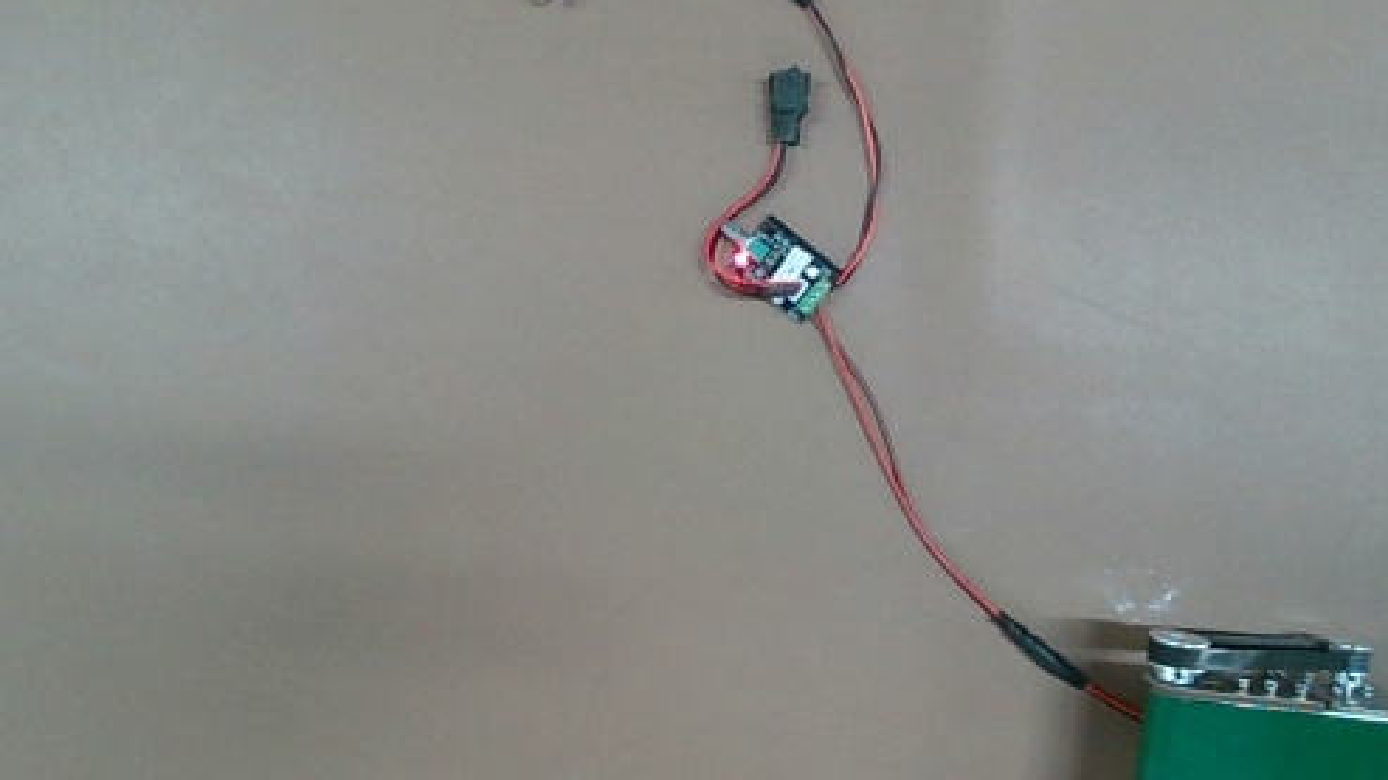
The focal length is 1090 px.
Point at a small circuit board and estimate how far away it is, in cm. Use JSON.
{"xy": [775, 257], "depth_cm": 56.4}
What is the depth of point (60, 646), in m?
0.592
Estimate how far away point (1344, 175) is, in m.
0.567
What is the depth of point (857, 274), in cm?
57.5
